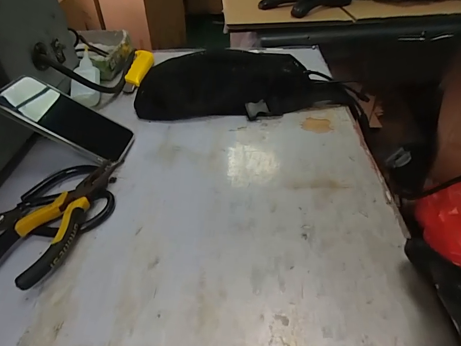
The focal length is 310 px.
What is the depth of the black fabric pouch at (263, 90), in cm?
48.9
